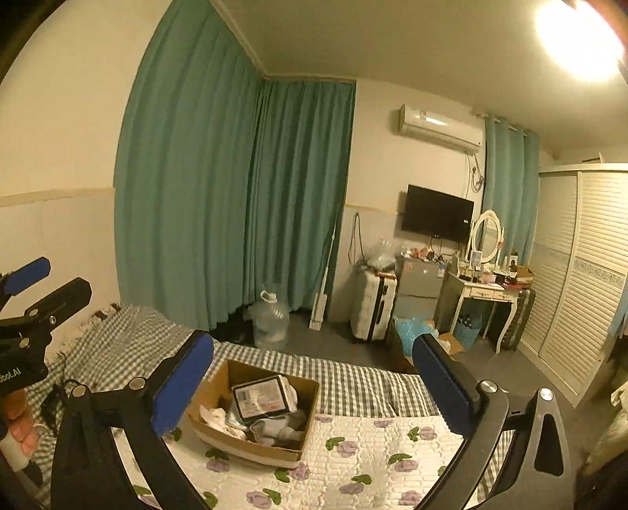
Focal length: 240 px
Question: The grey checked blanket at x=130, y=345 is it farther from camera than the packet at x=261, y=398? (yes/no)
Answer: Yes.

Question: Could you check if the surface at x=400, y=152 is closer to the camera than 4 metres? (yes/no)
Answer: Yes.

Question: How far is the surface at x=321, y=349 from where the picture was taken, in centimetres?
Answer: Approx. 190.4 centimetres.

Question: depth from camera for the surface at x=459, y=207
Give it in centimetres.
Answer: Approx. 196.8 centimetres.

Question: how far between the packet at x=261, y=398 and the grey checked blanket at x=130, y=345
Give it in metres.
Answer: Approx. 0.441 metres.

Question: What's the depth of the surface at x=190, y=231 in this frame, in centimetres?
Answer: Approx. 137.1 centimetres.

